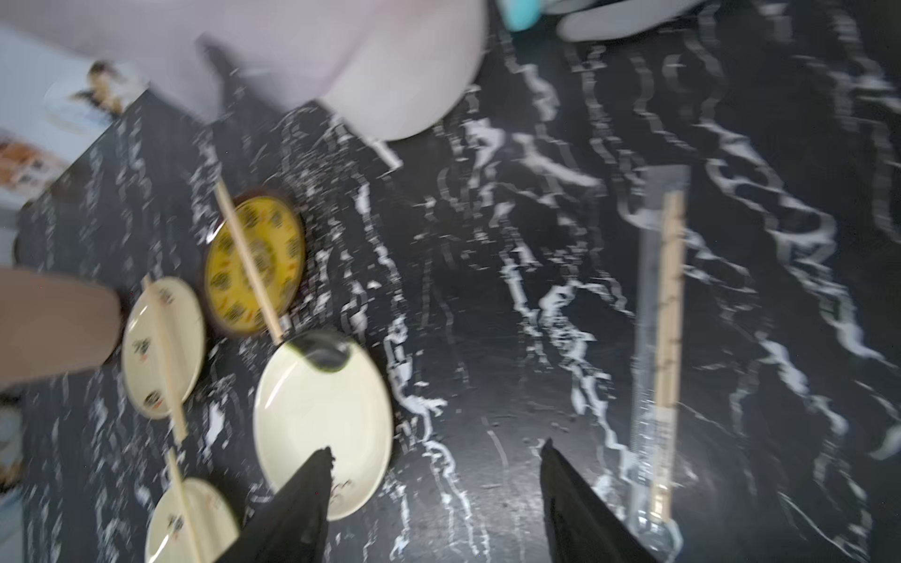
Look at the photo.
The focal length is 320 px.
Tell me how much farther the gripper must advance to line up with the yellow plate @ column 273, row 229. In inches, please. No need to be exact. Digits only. 10
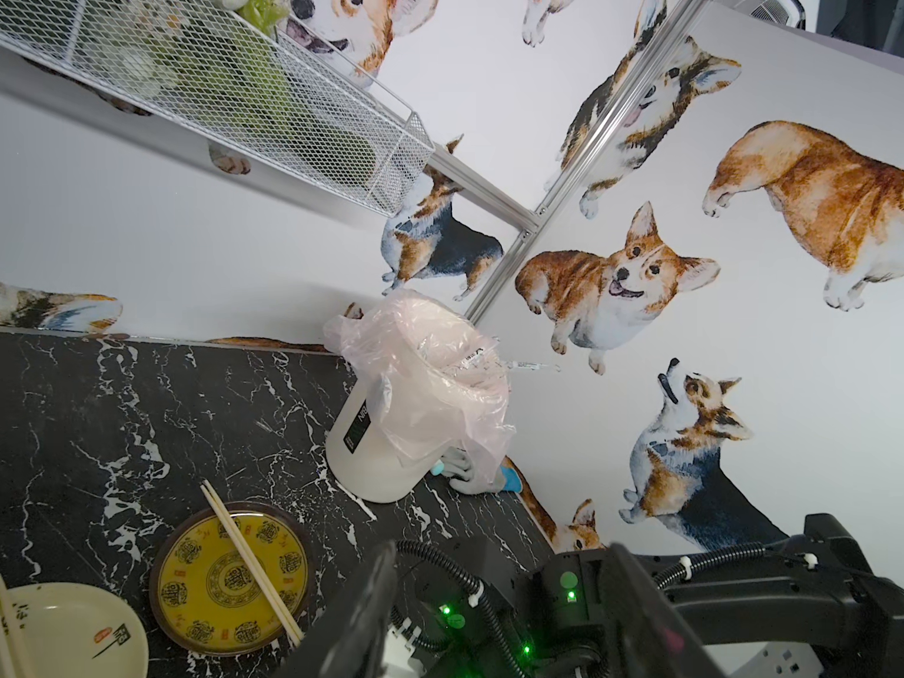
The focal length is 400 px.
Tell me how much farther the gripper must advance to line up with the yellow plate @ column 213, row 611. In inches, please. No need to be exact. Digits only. 6
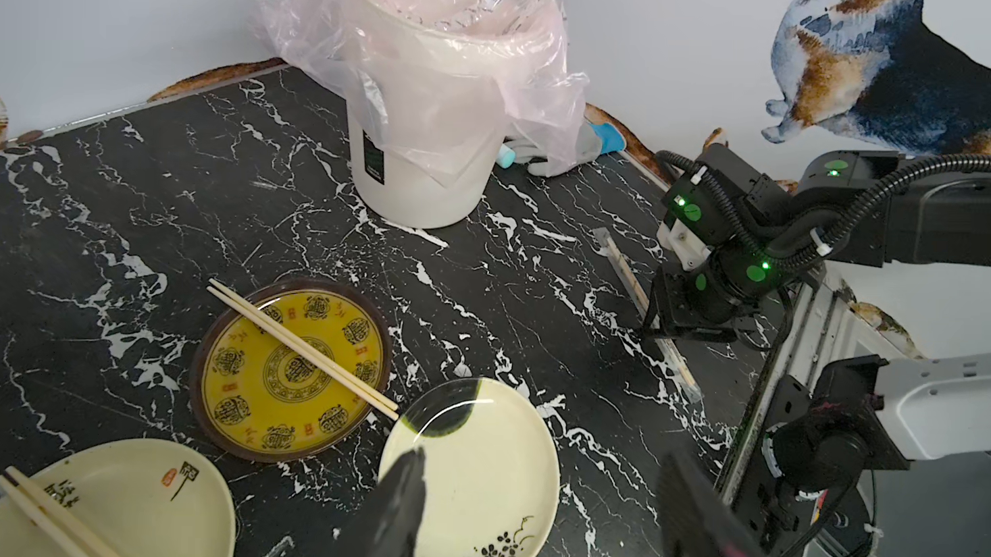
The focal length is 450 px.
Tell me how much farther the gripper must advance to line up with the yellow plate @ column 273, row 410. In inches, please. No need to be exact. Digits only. 8
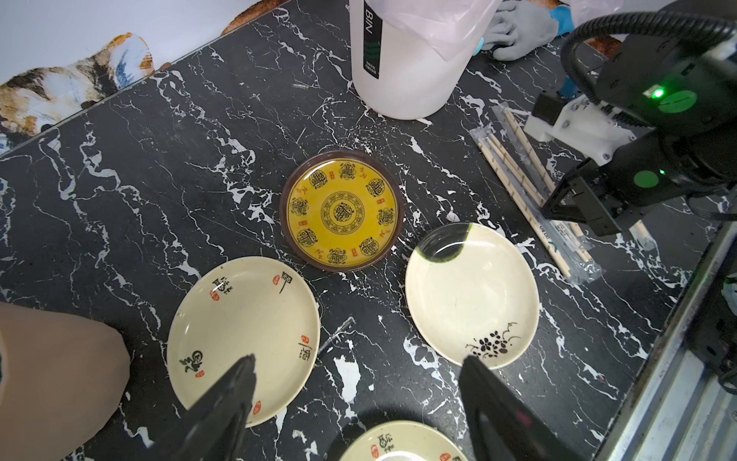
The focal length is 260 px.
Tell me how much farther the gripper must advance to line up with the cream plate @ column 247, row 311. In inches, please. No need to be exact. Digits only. 6
